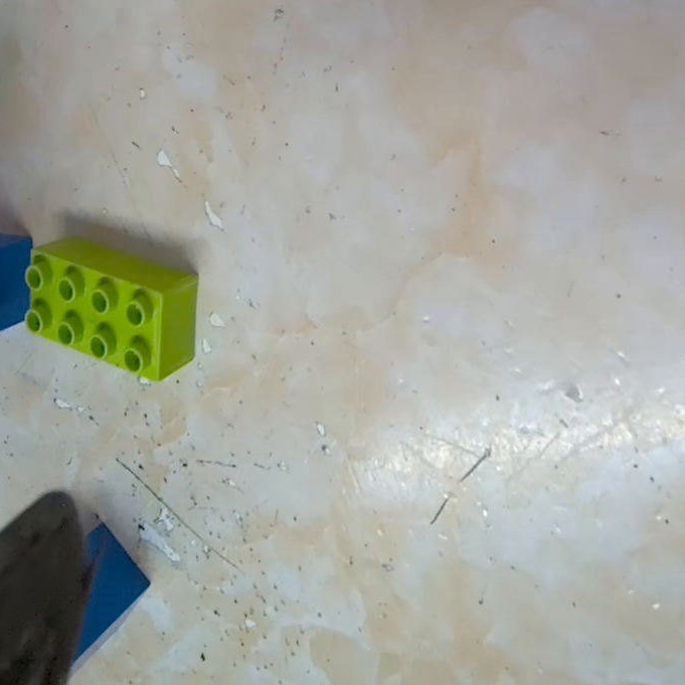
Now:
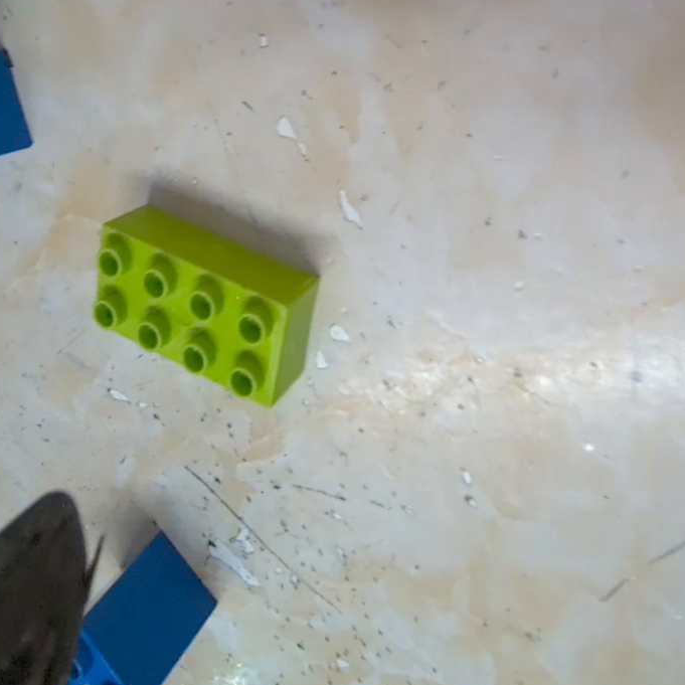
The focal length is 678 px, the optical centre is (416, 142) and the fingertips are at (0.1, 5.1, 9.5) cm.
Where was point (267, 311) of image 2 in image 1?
[147, 298]
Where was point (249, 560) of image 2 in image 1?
[171, 537]
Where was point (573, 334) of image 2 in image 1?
[377, 291]
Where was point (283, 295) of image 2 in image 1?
[161, 286]
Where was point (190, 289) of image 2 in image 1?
[91, 289]
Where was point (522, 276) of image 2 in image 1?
[336, 250]
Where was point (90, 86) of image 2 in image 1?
[26, 147]
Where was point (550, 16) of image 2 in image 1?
[328, 46]
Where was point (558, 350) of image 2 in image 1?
[369, 307]
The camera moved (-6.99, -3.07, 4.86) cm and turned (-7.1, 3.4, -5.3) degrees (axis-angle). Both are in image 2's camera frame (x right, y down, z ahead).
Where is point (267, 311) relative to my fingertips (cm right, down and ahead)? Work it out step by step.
Match in image 1: (147, 298)
Lens distortion: small
Without the rotation = (147, 298) rotated by (7.1, -3.4, 5.3) degrees = (95, 187)
Parallax in x = 95 - 267 = -172 px
Pixels from centre = 95 - 416 = -321 px
Depth = (focal length × move right - pixels from centre × move ahead) / parallax = (678 × (-6.99) - (-321) × 4.86) / (-172) = (-4739.22 - (-1560.06)) / (-172) = -3179.16 / (-172) = 18.5 cm
Right of the camera ≈ -4.1 cm
Down from the camera ≈ 4.3 cm
From the fingertips = (right, down, depth) - fingertips = (-4.1, 4.3, 18.5) - (0.1, 5.1, 9.5) = (-4.2, -0.8, 9.0) cm
If I closed now, would that point be between the fingertips? no
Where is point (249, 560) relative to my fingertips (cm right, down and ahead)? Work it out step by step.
Match in image 1: (171, 537)
Lens distortion: small
Without the rotation = (171, 537) rotated by (7.1, -3.4, 5.3) degrees = (110, 415)
Parallax in y = 415 - 560 = -145 px
Pixels from centre = 415 - 142 = 273 px
Depth = (focal length × move down - pixels from centre × move ahead) / parallax = (678 × (-3.07) - 273 × 4.86) / (-145) = (-2081.46 - 1326.78) / (-145) = -3408.24 / (-145) = 23.5 cm
Right of the camera ≈ -5.8 cm
Down from the camera ≈ 13.6 cm
From the fingertips = (right, down, depth) - fingertips = (-5.8, 13.6, 23.5) - (0.1, 5.1, 9.5) = (-5.9, 8.5, 14.0) cm
If I closed now, would that point be between the fingertips? no
